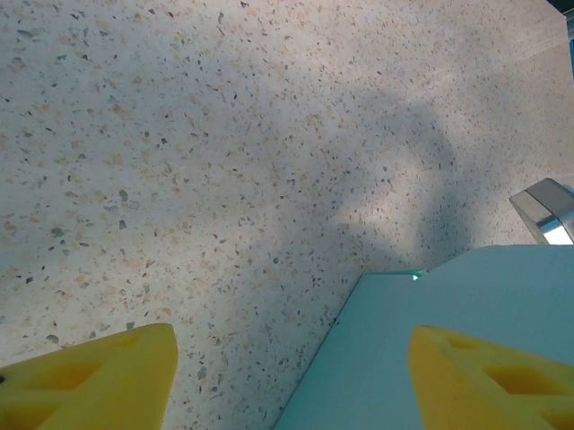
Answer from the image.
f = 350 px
**Question:** Say the depth of the spot at [312, 407]. Reply in plain English.
**Answer:** The estimated depth of the spot at [312, 407] from the camera is 6.4 inches.

**Question:** The flat box panel near [381, 336] nearer to the lens than the spot at [500, 238]?
**Answer:** Yep

**Question:** From where the camera stands, is the spot at [333, 270] or the spot at [247, 285] closer? Reply in plain English.
**Answer:** In the depth comparison of the spot at [333, 270] and the spot at [247, 285], the closer one is the spot at [247, 285].

**Question:** Compute the depth of the spot at [260, 289] in camera coordinates. Reply in plain English.
**Answer:** Relative to the camera, the spot at [260, 289] sits at a depth of 6.9 inches.

